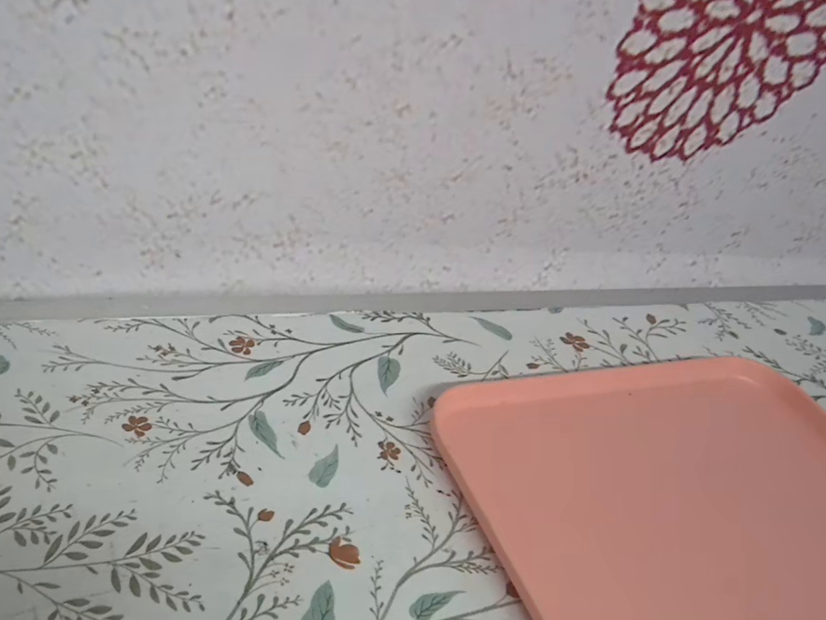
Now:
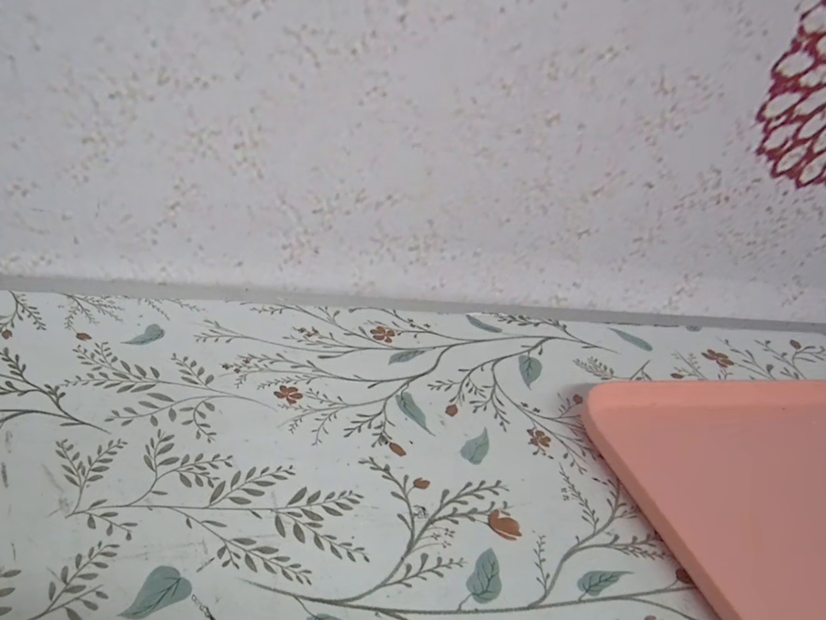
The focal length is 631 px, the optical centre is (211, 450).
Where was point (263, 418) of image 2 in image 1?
[108, 457]
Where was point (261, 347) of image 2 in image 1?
[112, 372]
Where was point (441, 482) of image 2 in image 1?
[286, 511]
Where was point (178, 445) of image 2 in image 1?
[14, 498]
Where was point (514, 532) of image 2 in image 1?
[353, 560]
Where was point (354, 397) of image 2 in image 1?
[205, 423]
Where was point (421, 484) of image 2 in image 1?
[265, 516]
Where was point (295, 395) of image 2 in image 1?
[144, 426]
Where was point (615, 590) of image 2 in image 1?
[445, 613]
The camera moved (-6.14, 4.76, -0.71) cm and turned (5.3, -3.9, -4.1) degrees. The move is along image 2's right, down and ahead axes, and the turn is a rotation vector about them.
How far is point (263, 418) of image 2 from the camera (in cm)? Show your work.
Match in image 1: (108, 457)
Lens distortion: small
With the camera's turn undone = (108, 457) rotated by (-5.3, 3.9, 4.1) degrees = (149, 509)
Disparity in x = 149 - 263 = -114 px
Pixels from centre = 149 - 211 = -62 px
Depth = (focal length * move right - pixels from centre * move ahead) / disparity = (631 * (-6.14) - (-62) * (-0.71)) / (-114) = (-3874.34 - 44.02) / (-114) = -3918.36 / (-114) = 34.4 cm
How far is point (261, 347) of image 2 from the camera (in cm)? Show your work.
Match in image 1: (112, 372)
Lens distortion: small
With the camera's turn undone = (112, 372) rotated by (-5.3, 3.9, 4.1) degrees = (160, 426)
Disparity in x = 160 - 261 = -101 px
Pixels from centre = 160 - 211 = -51 px
Depth = (focal length * move right - pixels from centre * move ahead) / disparity = (631 * (-6.14) - (-51) * (-0.71)) / (-101) = (-3874.34 - 36.21) / (-101) = -3910.55 / (-101) = 38.7 cm
